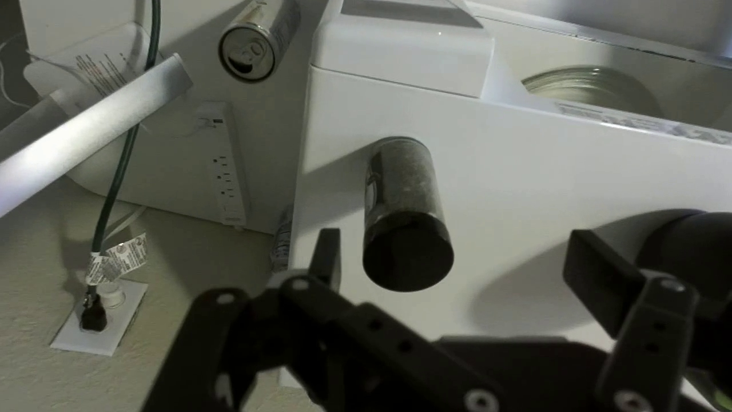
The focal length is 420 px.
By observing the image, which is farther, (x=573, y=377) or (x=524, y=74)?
(x=524, y=74)

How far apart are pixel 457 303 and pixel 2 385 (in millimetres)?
512

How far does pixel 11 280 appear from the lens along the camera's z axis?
55.5 cm

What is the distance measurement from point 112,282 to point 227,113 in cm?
25.7

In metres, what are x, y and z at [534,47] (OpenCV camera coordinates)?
(0.189, -0.182, 0.479)

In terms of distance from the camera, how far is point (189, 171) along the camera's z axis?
63.6 cm

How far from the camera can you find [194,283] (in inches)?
24.16

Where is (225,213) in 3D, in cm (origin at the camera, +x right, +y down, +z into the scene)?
(-22.8, 0.9, 66.7)

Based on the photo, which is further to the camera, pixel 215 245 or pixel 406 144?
pixel 215 245

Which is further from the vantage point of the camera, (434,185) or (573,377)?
(434,185)

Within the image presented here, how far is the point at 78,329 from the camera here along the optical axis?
52.3 centimetres

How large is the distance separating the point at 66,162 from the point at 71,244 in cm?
32.3

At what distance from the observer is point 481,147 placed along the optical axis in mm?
267

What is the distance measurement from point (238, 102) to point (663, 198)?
49.3cm

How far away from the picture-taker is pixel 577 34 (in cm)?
47.6

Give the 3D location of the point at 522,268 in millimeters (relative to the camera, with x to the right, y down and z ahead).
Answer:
(122, 48, 334)

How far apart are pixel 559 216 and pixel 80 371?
21.56 inches

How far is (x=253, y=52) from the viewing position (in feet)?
1.266

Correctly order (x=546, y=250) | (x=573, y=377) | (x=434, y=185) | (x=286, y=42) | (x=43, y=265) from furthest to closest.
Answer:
(x=43, y=265), (x=286, y=42), (x=546, y=250), (x=434, y=185), (x=573, y=377)

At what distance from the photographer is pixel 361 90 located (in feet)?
0.800

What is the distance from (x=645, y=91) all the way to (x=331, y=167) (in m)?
0.445

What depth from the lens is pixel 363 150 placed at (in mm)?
268

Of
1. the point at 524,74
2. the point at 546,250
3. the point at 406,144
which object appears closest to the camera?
the point at 406,144
